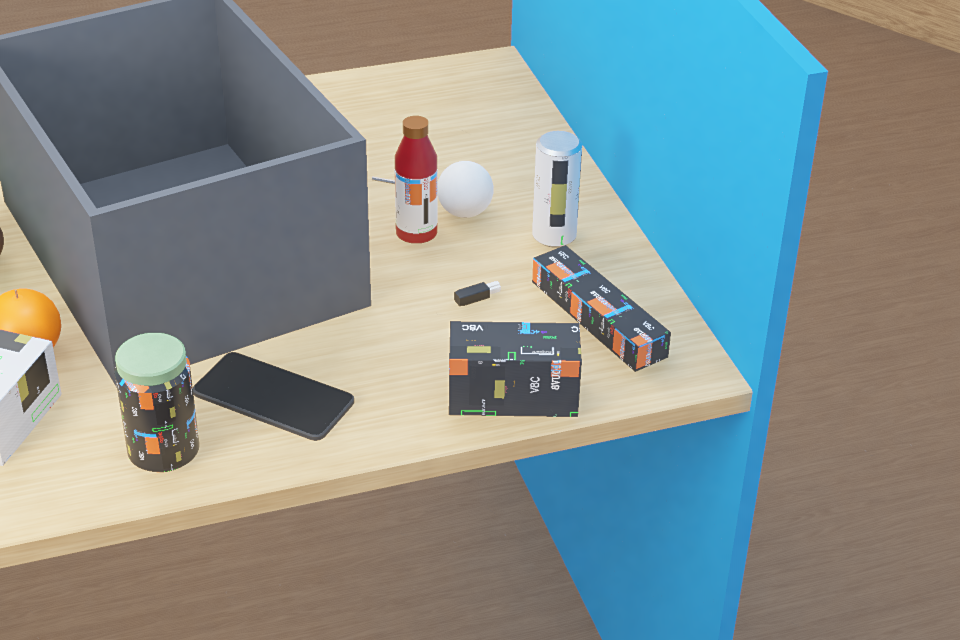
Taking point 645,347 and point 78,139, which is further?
point 78,139

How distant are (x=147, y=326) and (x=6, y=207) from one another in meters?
0.40

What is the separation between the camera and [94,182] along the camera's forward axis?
203.0cm

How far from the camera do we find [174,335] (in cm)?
172.6

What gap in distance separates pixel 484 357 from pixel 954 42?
2571mm

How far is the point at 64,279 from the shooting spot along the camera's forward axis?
5.919 feet

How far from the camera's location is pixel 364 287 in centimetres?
182.5

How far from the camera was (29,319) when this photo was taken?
171.5 cm

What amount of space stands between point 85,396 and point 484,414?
1.376ft

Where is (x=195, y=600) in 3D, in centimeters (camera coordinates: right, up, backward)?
(-43.2, -42.6, -248.2)

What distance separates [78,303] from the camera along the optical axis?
1774 millimetres

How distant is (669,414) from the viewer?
1.72m

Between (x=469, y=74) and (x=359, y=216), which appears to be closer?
(x=359, y=216)

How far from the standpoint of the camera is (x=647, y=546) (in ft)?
7.09

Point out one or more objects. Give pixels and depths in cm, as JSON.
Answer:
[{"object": "plug", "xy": [476, 293], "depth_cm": 184.6}, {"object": "can", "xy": [556, 188], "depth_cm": 188.6}]

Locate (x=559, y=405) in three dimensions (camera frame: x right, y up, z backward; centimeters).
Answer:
(8.2, -8.8, -169.2)

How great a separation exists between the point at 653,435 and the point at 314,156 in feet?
2.05

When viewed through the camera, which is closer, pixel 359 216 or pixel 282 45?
pixel 359 216
